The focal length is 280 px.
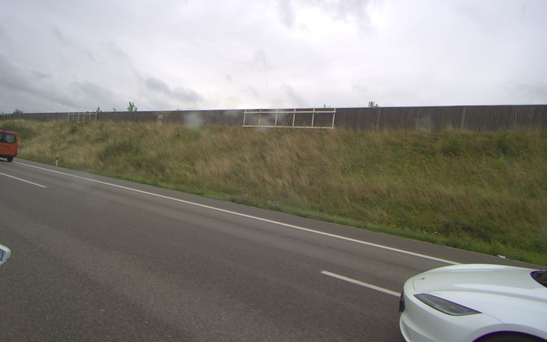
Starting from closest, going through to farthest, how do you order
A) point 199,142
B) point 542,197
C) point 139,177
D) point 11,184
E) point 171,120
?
point 11,184 → point 542,197 → point 139,177 → point 199,142 → point 171,120

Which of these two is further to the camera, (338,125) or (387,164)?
(338,125)

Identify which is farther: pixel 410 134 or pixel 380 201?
pixel 410 134

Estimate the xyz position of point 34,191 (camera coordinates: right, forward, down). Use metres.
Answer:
(-8.29, 9.72, 0.43)

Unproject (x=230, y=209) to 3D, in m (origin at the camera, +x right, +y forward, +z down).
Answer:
(-1.93, 12.16, 1.26)

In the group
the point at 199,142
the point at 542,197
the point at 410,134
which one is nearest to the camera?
the point at 542,197

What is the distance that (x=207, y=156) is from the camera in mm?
25214

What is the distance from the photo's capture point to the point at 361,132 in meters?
22.8

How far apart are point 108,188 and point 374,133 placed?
18.5 meters

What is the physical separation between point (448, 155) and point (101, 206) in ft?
62.3

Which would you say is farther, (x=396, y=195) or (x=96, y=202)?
(x=396, y=195)

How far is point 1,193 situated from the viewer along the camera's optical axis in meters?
8.47

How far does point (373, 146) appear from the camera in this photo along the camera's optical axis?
826 inches

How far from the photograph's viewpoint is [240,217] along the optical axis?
32.8 feet

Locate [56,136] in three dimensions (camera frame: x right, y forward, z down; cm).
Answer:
(-3386, 4358, -627)

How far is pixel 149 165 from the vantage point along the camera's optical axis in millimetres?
25514

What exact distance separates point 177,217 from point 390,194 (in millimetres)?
12087

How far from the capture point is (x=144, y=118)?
40915 mm

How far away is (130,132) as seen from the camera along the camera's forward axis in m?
37.2

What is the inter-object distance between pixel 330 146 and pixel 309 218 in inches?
427

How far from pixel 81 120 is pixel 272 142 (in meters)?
43.4

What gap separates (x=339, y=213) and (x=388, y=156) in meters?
6.64

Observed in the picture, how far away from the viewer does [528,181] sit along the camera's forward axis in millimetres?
14719
